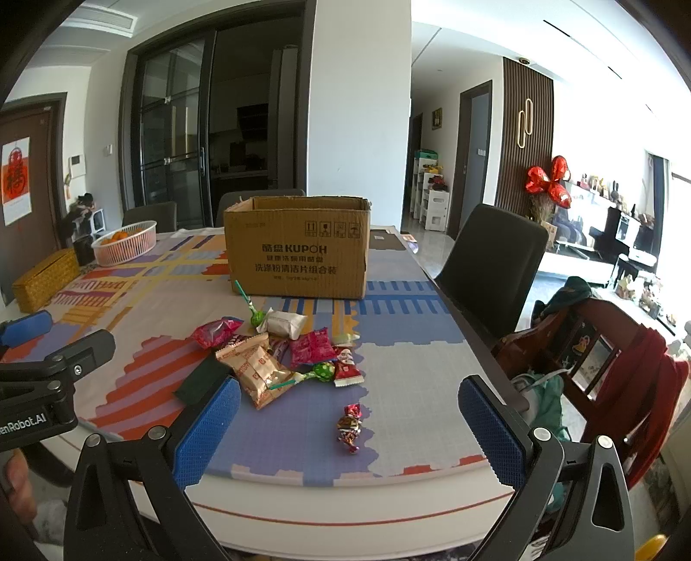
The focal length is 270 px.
What's the z-distance of the single wrapped candy at 351,427 from the camera?
(a) 15.7 in (b) 28.4 in (c) 8.6 in
Answer: (c)
What's the z-distance of the point at 467,310 from the camera?
(a) 69.5 in (b) 34.4 in
Answer: (b)
What's the z-distance of the point at 473,135 from the camera?
(a) 35.5 in (b) 113.9 in (c) 63.6 in (d) 19.8 in
Answer: (b)
